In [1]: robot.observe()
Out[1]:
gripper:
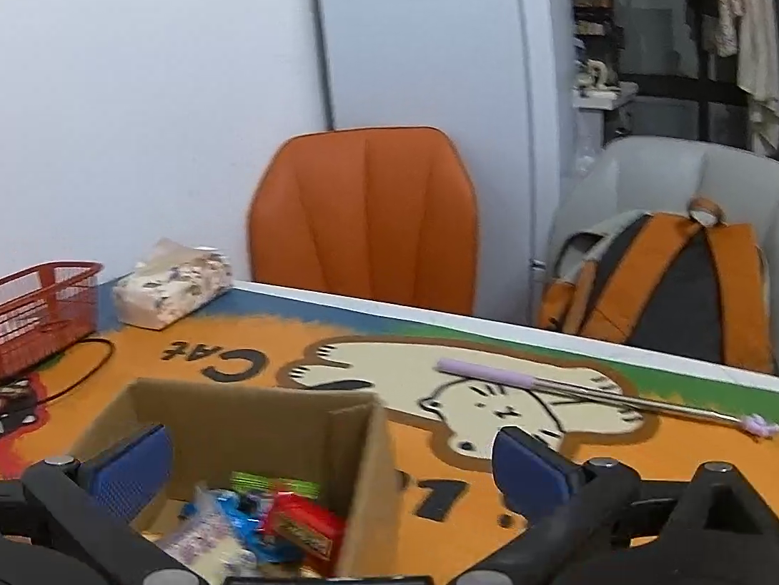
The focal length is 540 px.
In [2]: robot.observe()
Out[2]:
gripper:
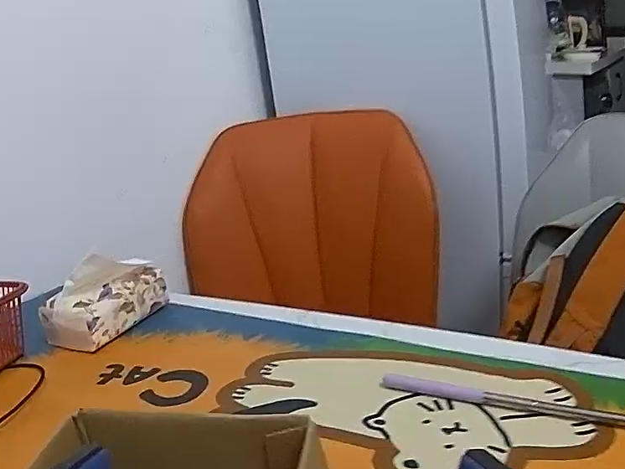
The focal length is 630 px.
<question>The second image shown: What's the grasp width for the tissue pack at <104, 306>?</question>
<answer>9.4 cm</answer>
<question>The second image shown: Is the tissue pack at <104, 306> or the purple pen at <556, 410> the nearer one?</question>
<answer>the purple pen</answer>
